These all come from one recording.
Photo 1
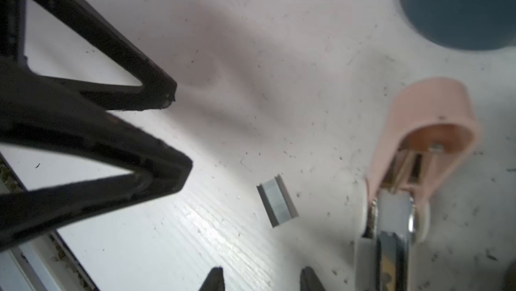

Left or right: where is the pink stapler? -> right
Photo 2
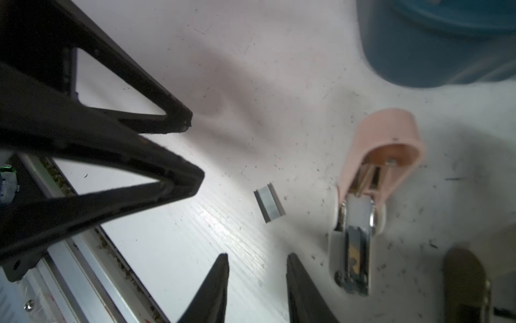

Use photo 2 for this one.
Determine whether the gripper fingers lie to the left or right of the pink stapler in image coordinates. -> left
